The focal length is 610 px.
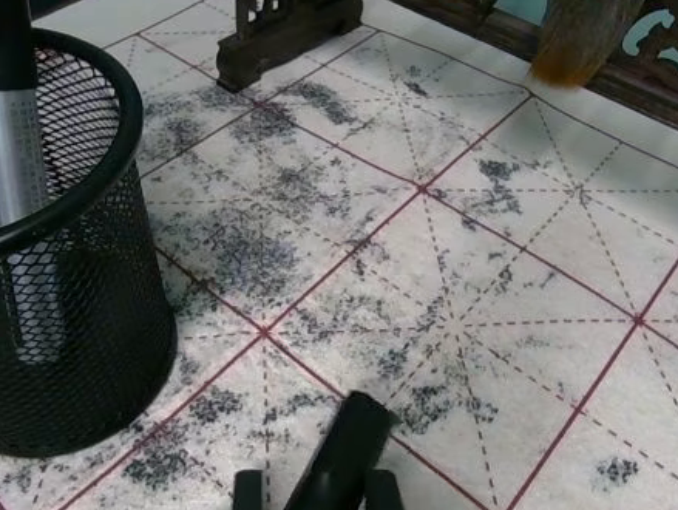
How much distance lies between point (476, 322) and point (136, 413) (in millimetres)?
127

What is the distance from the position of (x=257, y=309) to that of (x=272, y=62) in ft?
0.525

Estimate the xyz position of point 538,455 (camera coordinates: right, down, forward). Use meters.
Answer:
(0.065, 0.065, 0.199)

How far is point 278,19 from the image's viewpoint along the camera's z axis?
12.56 inches

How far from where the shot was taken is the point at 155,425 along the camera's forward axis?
0.636 ft

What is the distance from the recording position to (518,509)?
0.612 feet

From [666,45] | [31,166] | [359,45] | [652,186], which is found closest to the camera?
[31,166]

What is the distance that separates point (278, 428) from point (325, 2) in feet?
0.773

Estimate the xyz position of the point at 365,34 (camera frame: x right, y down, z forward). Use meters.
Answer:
(0.014, -0.127, 0.363)

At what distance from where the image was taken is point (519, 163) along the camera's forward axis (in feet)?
0.967

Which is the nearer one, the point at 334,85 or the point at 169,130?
the point at 169,130

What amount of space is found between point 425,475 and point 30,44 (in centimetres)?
16.8

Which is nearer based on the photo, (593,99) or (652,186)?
(652,186)

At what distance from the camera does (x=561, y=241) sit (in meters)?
0.263

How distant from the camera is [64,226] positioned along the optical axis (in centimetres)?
12.5

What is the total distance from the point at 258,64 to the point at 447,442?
216 mm

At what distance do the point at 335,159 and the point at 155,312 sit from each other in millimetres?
129

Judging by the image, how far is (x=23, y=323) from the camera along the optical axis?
0.140 m

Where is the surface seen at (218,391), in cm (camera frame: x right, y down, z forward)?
(-4.1, 4.7, 20.4)

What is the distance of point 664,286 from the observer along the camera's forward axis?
0.251m

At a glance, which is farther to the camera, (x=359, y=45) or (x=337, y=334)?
(x=359, y=45)

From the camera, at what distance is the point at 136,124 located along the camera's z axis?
143 mm

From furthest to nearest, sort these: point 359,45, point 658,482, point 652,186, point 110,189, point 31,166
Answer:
1. point 359,45
2. point 652,186
3. point 658,482
4. point 31,166
5. point 110,189
